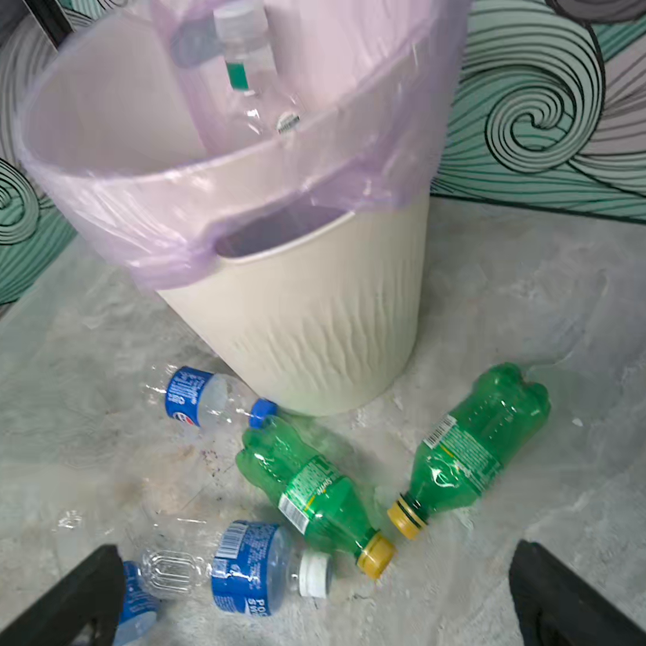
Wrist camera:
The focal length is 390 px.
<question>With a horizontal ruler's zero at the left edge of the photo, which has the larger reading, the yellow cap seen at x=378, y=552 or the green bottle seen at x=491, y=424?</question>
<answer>the green bottle</answer>
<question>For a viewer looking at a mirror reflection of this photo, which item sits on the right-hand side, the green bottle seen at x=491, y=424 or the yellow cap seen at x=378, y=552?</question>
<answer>the yellow cap</answer>
